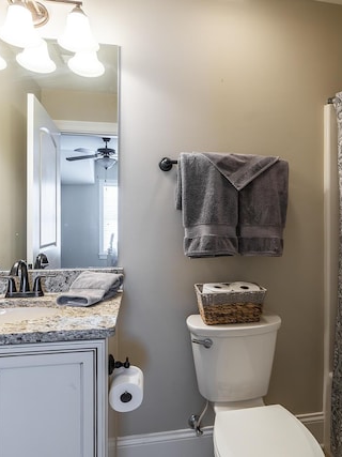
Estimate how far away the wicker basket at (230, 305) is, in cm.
127.9
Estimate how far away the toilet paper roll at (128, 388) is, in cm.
96.9
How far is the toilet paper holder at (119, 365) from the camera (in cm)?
103.5
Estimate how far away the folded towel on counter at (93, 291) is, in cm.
121.1
